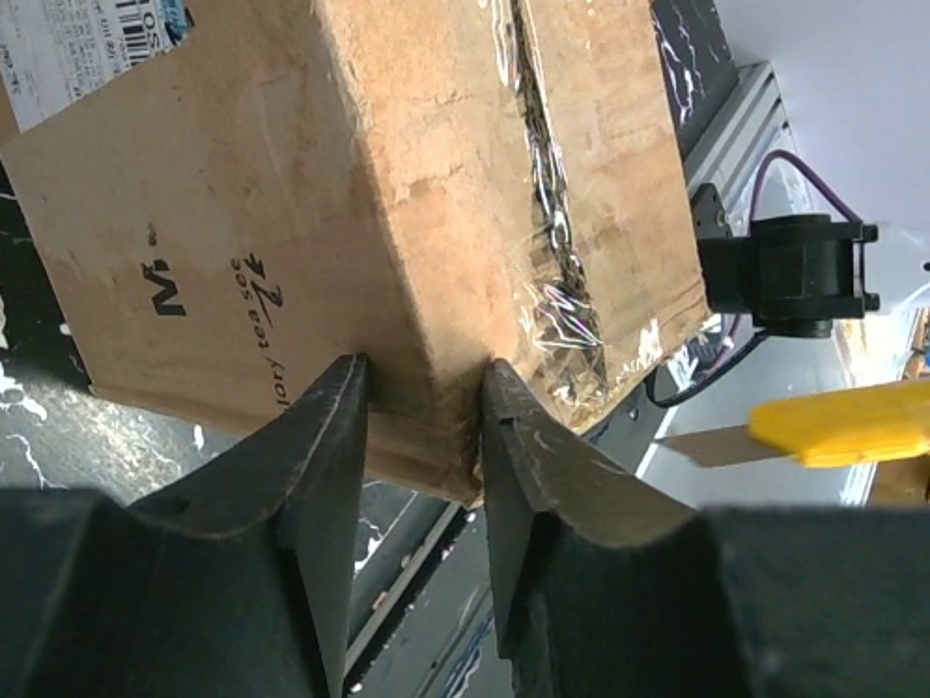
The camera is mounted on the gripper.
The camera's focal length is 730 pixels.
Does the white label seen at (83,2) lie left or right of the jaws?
left
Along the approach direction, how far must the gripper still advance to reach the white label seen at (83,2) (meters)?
0.076m
